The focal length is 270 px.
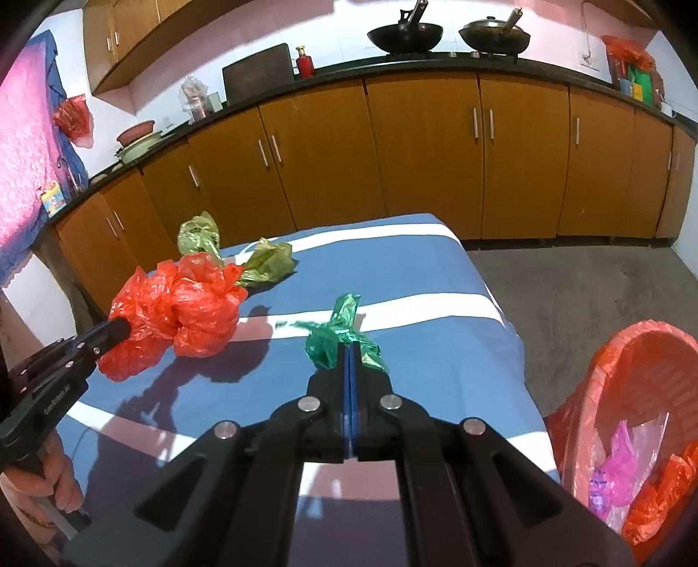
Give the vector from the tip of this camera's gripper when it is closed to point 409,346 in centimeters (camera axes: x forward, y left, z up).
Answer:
(6.3, -4.5, -1.0)

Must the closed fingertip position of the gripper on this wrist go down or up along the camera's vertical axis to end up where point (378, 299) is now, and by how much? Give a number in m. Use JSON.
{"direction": "up", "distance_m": 0.023}

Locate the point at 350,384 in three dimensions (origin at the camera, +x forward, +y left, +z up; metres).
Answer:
(0.094, -0.001, -0.037)

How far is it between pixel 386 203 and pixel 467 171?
32.5 cm

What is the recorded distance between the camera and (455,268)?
252 millimetres

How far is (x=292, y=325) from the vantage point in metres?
0.238

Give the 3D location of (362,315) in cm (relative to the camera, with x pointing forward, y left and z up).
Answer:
(22.9, -1.3, -2.6)

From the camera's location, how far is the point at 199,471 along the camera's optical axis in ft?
0.162

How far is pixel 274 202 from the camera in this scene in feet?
3.332

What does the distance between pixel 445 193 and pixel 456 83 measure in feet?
1.346

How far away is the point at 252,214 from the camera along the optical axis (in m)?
1.068

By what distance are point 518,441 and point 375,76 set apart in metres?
0.924

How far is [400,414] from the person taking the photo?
7.4 cm

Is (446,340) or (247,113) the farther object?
(247,113)

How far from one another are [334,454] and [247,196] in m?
1.110

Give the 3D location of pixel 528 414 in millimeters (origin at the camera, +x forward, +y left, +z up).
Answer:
(129, -117, -84)

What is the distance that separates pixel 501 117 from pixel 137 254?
1.624 meters

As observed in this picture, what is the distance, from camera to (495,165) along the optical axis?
774 mm

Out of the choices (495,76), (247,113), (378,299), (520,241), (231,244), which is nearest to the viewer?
(378,299)

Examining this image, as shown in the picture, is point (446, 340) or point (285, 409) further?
point (446, 340)

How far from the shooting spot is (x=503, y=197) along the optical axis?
2.776 feet

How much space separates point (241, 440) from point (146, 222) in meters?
1.434

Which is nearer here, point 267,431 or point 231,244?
point 267,431

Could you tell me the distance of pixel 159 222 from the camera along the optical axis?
113.1 centimetres

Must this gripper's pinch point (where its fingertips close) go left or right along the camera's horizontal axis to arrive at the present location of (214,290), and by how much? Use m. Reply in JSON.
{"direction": "left", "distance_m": 0.093}

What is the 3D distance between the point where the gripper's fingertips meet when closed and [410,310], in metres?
0.105

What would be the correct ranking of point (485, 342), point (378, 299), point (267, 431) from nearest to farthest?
point (267, 431) < point (485, 342) < point (378, 299)
